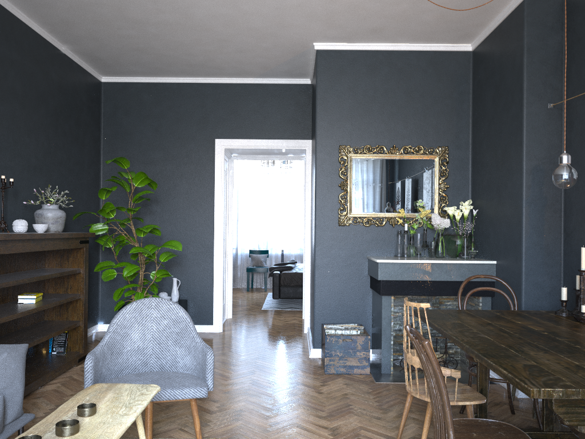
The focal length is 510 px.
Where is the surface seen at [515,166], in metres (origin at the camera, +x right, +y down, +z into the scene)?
(1.71, -0.47, 3.89)

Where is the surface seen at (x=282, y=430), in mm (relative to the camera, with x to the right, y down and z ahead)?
(-60, 1226, 3060)

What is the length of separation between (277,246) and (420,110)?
6.04 metres

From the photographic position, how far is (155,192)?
236 inches

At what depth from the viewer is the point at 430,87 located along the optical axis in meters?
4.86

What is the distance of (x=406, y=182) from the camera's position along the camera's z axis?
15.9 ft

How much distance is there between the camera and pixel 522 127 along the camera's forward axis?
378 cm

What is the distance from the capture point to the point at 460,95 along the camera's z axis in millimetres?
4861

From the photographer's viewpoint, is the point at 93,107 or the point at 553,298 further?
the point at 93,107

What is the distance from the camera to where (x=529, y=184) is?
3756mm

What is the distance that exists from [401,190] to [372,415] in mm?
2247

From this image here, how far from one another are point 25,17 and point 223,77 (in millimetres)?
2219

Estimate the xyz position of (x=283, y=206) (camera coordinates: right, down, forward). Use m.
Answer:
(-0.20, -0.47, 10.99)

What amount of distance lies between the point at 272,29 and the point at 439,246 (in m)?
2.45

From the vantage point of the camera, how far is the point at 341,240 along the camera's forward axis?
4.86 meters

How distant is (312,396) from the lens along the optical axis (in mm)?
3698

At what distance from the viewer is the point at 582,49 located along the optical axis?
353 cm

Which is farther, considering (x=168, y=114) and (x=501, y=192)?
(x=168, y=114)

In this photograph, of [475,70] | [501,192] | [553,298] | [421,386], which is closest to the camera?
[421,386]

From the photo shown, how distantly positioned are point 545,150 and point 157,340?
9.99 feet

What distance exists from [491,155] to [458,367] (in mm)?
1892

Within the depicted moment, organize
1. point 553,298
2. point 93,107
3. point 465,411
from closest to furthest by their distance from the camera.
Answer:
point 465,411
point 553,298
point 93,107

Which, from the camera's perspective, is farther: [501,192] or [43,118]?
[43,118]
